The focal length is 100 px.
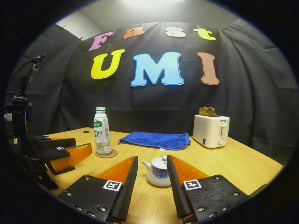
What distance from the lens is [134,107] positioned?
0.675m

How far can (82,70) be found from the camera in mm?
709

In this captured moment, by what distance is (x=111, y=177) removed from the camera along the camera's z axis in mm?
76

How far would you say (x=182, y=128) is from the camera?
64.0 cm

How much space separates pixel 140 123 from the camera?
26.73 inches

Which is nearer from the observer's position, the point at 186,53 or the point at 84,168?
the point at 84,168

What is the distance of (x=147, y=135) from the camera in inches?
21.21

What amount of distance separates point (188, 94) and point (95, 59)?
0.874m

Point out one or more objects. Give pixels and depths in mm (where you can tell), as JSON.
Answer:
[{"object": "white toaster", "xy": [210, 130], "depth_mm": 370}, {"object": "worktop", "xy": [239, 164]}, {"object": "lid", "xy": [161, 161], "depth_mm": 192}, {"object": "folded blue cloth", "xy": [156, 140], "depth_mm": 466}, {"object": "water bottle", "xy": [102, 130]}, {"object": "teapot", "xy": [158, 173], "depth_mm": 174}]

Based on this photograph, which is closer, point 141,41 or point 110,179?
point 110,179

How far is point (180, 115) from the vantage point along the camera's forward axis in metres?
0.637

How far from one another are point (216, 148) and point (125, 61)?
0.867 metres

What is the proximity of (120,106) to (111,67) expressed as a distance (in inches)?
14.39

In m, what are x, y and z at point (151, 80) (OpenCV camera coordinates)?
(0.014, -0.247, 0.646)

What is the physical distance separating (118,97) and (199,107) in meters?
0.580

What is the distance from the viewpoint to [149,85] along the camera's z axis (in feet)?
2.139

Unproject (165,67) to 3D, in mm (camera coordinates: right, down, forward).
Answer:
(113, -358, 632)

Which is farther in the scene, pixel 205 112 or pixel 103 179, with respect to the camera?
pixel 205 112
